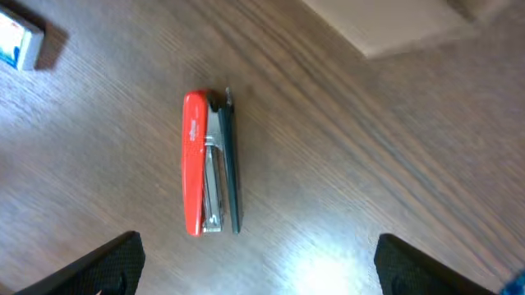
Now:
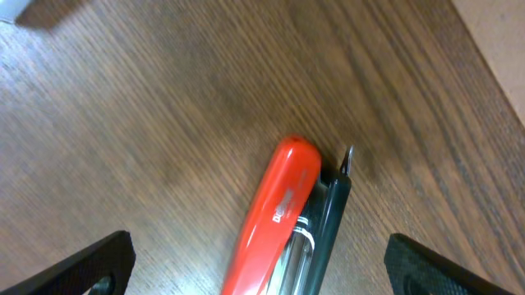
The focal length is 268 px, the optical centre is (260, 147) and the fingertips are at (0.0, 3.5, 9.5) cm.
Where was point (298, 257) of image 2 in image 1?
[217, 160]
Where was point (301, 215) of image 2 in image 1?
[206, 134]
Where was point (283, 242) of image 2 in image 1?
[202, 153]
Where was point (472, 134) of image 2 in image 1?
[316, 55]
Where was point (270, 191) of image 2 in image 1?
[185, 124]
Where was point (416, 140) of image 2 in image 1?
[278, 68]
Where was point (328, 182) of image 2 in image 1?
[216, 111]
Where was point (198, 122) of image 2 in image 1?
[145, 97]
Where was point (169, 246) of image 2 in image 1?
[155, 176]
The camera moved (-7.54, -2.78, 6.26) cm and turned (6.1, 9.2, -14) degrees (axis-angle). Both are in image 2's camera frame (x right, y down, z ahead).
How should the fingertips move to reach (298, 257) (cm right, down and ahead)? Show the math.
In image 1: (217, 160)
Lens distortion: small
Without the rotation = (217, 160) rotated by (-6.1, -9.2, 14) degrees = (165, 173)
Parallax in x = 165 - 298 = -133 px
Pixels from centre = 165 - 260 = -95 px
Depth = (focal length × move right - pixels from centre × move ahead) / parallax = (268 × (-7.54) - (-95) × 6.26) / (-133) = (-2020.72 - (-594.7)) / (-133) = -1426.02 / (-133) = 10.7 cm
Right of the camera = (x - centre x) × depth / focal length = (298 - 260) × 10.7 / 268 = 1.5 cm
Down from the camera = (y - centre y) × depth / focal length = (257 - 147) × 10.7 / 268 = 4.4 cm
From the fingertips = (right, down, depth) - fingertips = (1.5, 4.4, 10.7) - (0.0, 3.5, 9.5) = (1.5, 0.9, 1.2) cm
Is that point where the fingertips would close? maybe
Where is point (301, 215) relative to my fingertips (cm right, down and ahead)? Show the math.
In image 1: (206, 134)
Lens distortion: small
Without the rotation = (206, 134) rotated by (-6.1, -9.2, 14) degrees = (161, 144)
Parallax in x = 161 - 301 = -140 px
Pixels from centre = 161 - 260 = -99 px
Depth = (focal length × move right - pixels from centre × move ahead) / parallax = (268 × (-7.54) - (-99) × 6.26) / (-140) = (-2020.72 - (-619.74)) / (-140) = -1400.98 / (-140) = 10.0 cm
Right of the camera = (x - centre x) × depth / focal length = (301 - 260) × 10.0 / 268 = 1.5 cm
Down from the camera = (y - centre y) × depth / focal length = (215 - 147) × 10.0 / 268 = 2.5 cm
From the fingertips = (right, down, depth) - fingertips = (1.5, 2.5, 10.0) - (0.0, 3.5, 9.5) = (1.5, -1.0, 0.5) cm
Is that point where the fingertips would close? maybe
